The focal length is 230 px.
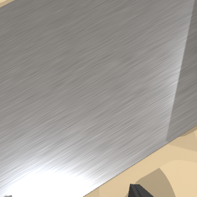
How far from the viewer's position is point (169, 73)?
17.4 cm

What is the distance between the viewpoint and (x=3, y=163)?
0.451ft

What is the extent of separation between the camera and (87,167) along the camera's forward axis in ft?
0.446

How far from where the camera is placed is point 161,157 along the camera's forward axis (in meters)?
0.140

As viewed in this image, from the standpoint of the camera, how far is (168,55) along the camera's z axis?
0.602 ft

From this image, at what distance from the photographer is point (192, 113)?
0.155 m

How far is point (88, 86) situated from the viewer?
17.0 cm

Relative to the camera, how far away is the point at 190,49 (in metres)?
0.186

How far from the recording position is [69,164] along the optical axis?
0.449 feet
